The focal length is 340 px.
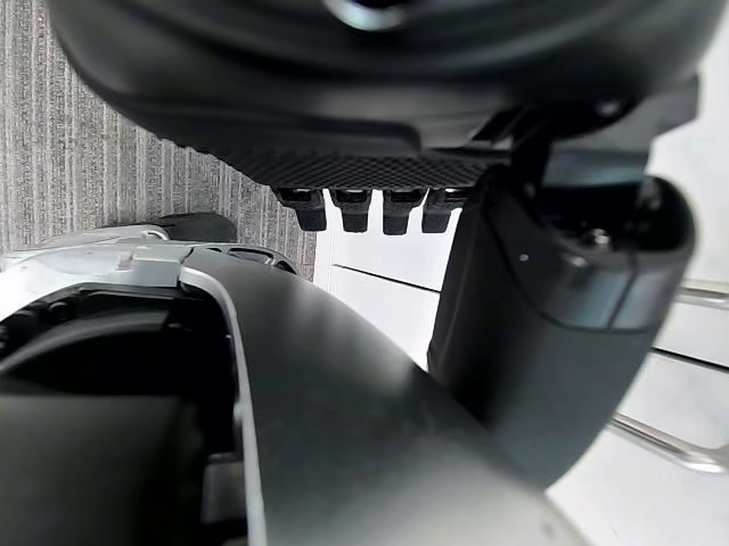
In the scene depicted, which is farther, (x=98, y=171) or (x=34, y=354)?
(x=98, y=171)

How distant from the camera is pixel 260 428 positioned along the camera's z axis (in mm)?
45

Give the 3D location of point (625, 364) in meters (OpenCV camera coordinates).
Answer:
(0.039, 0.012, 0.055)

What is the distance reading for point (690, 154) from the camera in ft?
0.485

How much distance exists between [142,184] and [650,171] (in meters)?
0.610

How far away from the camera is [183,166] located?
0.529 meters

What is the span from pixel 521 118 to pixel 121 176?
618mm

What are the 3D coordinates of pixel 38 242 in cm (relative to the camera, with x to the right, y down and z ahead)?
(-48.6, -6.7, 46.6)

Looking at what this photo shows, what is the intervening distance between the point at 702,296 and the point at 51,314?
0.220 metres

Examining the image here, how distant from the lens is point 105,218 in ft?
1.630

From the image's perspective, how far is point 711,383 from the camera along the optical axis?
142 mm

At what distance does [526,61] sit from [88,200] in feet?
2.081

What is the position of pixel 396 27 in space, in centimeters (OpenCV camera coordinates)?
(0.1, -3.2, 4.1)

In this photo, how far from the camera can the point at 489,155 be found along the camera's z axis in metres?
0.066

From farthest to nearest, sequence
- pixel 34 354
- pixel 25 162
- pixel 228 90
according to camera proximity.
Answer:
pixel 25 162 → pixel 34 354 → pixel 228 90

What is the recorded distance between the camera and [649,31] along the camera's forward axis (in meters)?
0.040

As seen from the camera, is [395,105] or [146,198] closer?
[395,105]

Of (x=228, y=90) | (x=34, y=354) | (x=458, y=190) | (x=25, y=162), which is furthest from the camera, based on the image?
(x=25, y=162)

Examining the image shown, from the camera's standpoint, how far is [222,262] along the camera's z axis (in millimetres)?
91

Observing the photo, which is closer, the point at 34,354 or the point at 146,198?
the point at 34,354

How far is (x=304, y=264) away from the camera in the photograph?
65.2 cm

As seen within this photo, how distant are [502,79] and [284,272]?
0.064 meters

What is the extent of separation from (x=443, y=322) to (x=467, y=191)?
51 millimetres
